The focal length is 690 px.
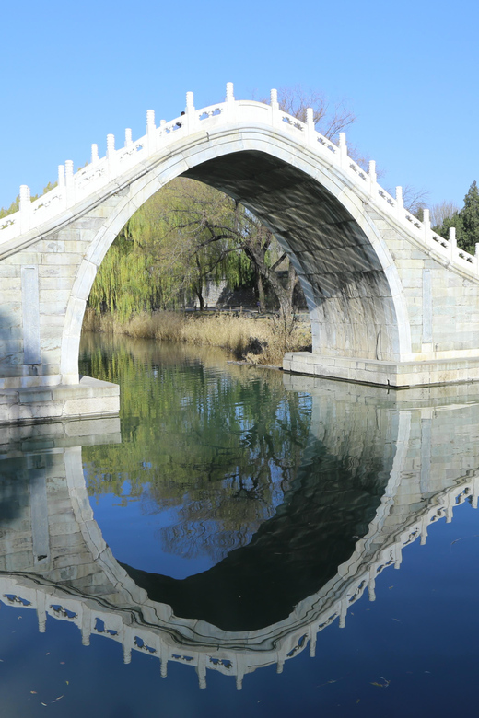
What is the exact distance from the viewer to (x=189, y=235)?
86.6 feet

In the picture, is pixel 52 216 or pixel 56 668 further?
pixel 52 216

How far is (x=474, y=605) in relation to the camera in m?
4.75

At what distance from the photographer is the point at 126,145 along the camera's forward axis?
11.8 meters

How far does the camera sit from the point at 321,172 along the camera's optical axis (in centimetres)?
1391

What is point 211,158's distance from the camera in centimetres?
1266

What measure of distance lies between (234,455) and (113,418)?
3248 millimetres

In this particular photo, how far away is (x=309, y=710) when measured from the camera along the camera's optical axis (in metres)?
3.63

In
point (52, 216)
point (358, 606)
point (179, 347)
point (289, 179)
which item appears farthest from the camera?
point (179, 347)

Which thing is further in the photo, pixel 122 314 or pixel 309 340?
pixel 122 314

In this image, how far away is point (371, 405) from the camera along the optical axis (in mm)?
12703

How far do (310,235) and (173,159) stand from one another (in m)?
5.17

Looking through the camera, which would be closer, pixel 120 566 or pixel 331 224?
pixel 120 566

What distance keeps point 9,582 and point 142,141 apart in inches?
339

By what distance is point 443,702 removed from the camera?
145 inches

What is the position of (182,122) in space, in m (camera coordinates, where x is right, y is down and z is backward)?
(-1.01, -4.19, -12.22)

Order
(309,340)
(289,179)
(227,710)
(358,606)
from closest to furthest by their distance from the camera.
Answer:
(227,710) → (358,606) → (289,179) → (309,340)

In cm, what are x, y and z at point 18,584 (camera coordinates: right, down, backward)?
(-165, 169, -515)

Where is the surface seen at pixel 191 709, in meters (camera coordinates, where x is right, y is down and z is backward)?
(-0.26, 1.88, -3.69)

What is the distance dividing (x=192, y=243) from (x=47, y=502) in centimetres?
2066

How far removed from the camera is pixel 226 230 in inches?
1075

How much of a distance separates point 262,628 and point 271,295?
111 feet

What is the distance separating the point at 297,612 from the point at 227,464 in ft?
13.4
